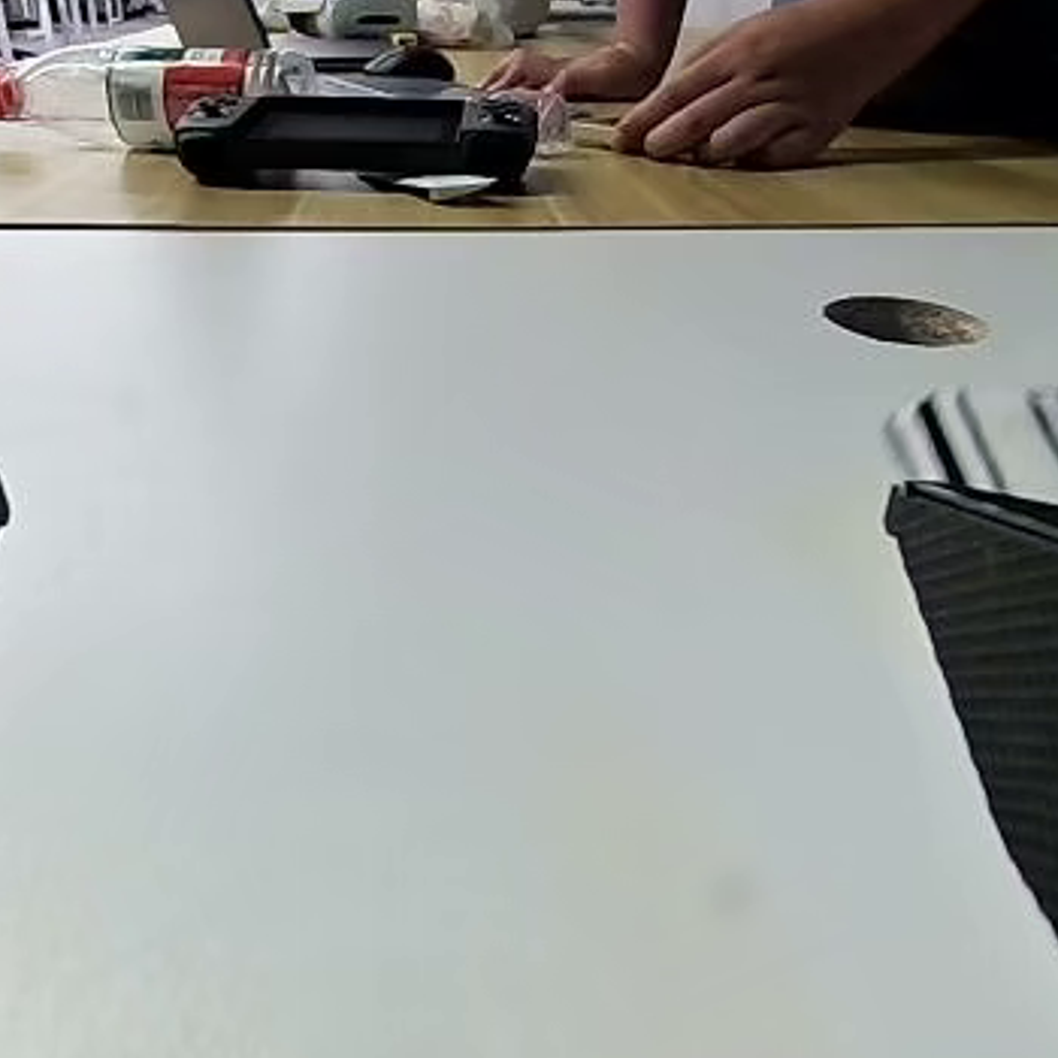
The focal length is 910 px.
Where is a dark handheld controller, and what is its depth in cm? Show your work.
Location: (234, 137)
Edge pixels: (176, 143), (536, 143)
Span in the image = 536 − 176 = 360 px
Actual span ≈ 19.5 cm
Distance from the camera = focal length × actual span / span in the image = 910 × 19.5 / 360 = 49.3 cm
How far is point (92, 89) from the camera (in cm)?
58.8
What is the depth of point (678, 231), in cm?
42.4
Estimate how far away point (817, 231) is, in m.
0.43
